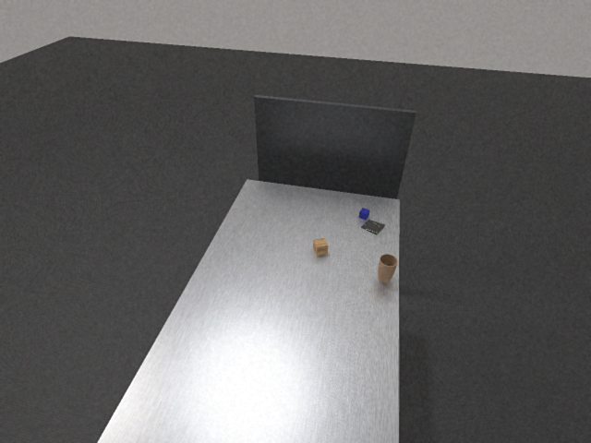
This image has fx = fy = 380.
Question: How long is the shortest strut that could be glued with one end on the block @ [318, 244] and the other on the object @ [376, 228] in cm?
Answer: Roughly 15.6 centimetres.

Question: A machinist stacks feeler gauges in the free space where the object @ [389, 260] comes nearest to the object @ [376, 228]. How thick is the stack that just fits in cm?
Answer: Roughly 16.4 centimetres.

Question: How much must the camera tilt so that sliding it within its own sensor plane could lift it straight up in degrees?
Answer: Roughly 40°.

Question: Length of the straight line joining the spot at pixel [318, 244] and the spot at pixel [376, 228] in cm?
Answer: Roughly 22.7 centimetres.

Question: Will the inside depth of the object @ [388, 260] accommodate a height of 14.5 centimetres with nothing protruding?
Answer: No.

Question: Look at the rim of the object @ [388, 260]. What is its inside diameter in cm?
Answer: Roughly 4.5 centimetres.

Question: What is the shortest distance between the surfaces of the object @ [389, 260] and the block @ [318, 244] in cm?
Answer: Roughly 16.0 centimetres.

